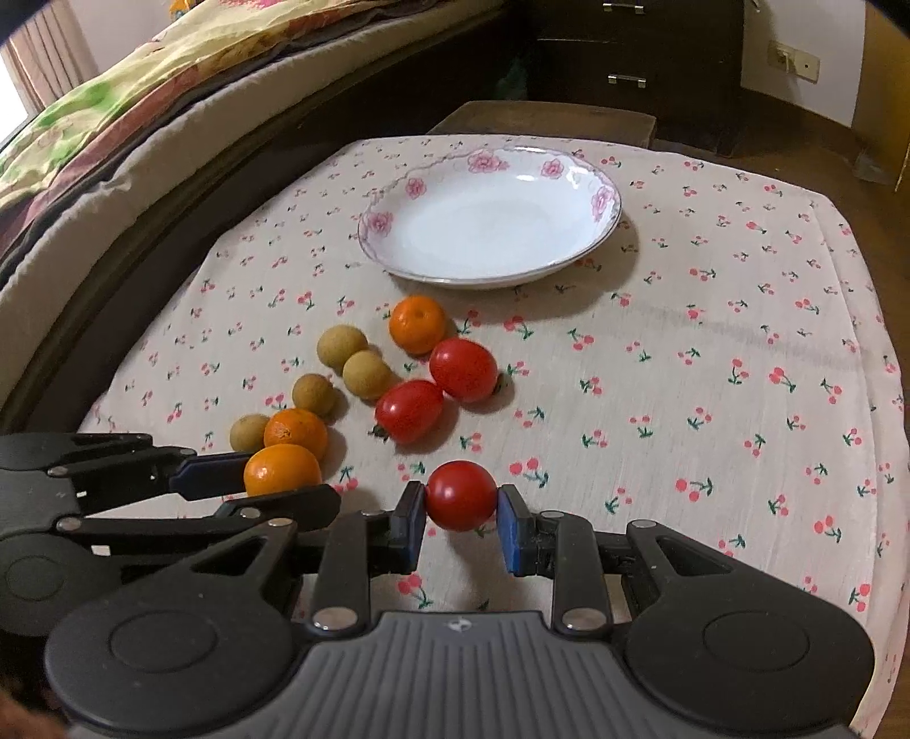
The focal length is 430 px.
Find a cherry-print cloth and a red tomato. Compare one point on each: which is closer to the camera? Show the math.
Cherry-print cloth: pixel (706, 378), depth ≈ 20.3 cm
Red tomato: pixel (459, 488), depth ≈ 13.6 cm
Comparison: 13.6 < 20.3
Closer: red tomato
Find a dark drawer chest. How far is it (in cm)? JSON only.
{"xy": [668, 60], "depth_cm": 64.8}
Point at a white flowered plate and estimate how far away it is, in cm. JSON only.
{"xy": [484, 219], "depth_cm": 30.4}
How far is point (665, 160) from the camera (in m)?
0.321
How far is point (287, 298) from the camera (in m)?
0.304
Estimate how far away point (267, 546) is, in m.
0.075
